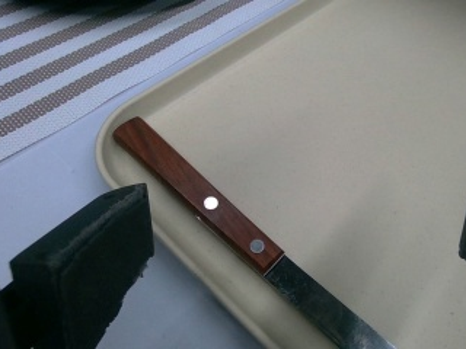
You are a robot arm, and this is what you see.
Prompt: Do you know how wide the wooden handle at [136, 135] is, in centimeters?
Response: about 1.3 centimeters

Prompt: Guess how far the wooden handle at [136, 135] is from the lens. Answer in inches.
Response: about 5.9 inches

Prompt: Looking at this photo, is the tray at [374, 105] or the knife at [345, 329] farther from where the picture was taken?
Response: the tray

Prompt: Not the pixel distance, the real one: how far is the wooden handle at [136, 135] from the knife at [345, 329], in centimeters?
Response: about 12.6 centimeters

